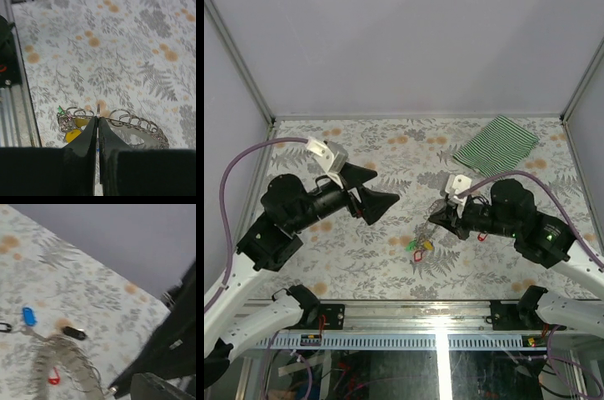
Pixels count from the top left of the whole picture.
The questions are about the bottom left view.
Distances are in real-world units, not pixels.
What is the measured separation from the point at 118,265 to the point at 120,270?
0.52 inches

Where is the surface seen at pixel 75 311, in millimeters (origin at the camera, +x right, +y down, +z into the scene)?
(-47, 21, 718)

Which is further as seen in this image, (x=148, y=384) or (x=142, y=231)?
(x=142, y=231)

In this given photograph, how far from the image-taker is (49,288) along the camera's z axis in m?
0.74

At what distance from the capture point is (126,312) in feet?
2.54

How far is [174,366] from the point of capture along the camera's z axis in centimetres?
25.0

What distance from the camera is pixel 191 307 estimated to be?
0.776 feet

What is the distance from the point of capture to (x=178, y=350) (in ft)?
0.80

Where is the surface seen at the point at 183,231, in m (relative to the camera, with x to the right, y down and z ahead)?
(0.181, -0.149, 0.799)

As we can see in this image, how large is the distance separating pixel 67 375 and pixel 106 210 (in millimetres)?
432

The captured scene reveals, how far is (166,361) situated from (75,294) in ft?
1.71

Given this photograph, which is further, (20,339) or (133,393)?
(20,339)

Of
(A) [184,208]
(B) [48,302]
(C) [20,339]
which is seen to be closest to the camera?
(C) [20,339]

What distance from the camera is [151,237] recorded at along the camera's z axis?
2.745ft

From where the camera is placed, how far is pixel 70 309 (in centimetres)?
71.6

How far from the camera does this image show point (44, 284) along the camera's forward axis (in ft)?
2.44

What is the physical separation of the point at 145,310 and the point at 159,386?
2.237ft
